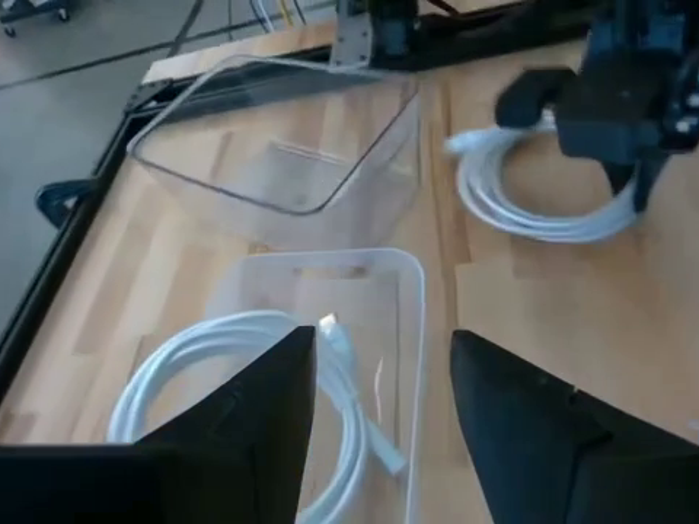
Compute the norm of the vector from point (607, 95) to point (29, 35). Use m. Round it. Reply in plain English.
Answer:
Looks like 4.84 m.
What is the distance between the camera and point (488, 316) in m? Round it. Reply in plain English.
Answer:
Looks like 0.35 m.
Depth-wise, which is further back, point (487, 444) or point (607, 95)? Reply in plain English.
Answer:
The more distant is point (607, 95).
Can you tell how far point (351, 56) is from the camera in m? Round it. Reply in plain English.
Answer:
Looks like 0.58 m.
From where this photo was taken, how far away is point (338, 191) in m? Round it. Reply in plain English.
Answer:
Roughly 0.46 m.
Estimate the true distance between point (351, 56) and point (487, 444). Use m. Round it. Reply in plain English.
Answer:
Straight line: 0.57 m.
